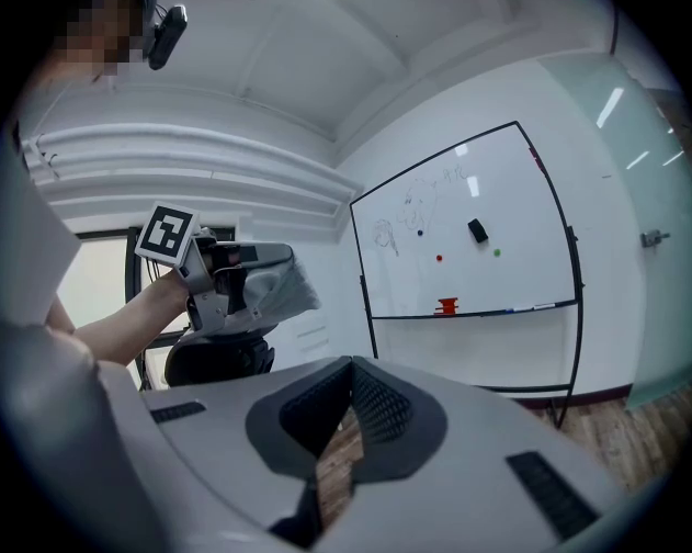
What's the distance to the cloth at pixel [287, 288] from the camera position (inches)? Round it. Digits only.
9
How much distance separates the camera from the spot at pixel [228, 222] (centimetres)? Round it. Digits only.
122
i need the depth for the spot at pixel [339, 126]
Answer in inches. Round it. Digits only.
70
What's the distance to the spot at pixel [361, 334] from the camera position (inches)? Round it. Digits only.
64
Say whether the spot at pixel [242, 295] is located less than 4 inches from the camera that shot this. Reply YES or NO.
NO
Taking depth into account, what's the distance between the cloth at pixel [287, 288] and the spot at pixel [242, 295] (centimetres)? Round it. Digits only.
6
